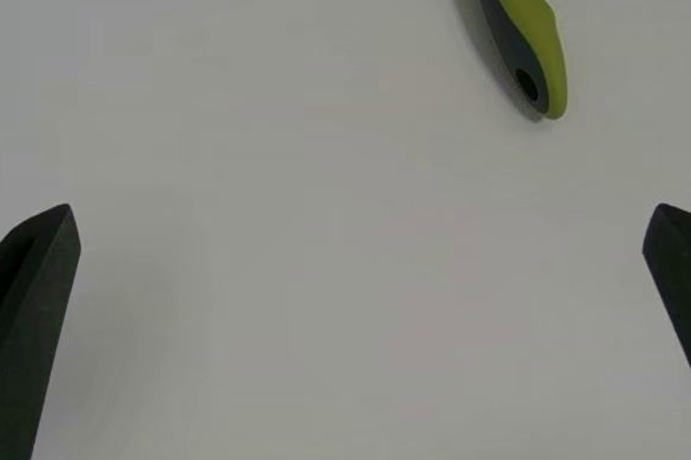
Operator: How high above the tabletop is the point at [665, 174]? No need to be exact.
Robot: 0 millimeters
